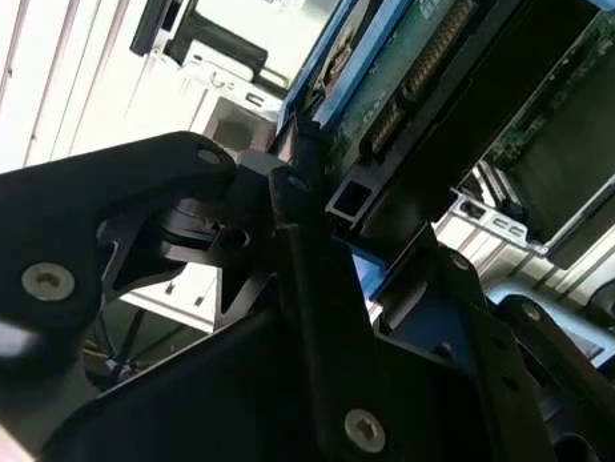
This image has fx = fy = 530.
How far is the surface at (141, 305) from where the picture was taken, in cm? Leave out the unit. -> 68.9
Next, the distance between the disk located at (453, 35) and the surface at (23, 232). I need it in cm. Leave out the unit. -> 9.1
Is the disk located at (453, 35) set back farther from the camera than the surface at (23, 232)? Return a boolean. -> True
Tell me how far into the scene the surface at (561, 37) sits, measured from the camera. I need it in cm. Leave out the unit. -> 10.7
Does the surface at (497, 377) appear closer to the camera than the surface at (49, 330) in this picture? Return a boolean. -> False
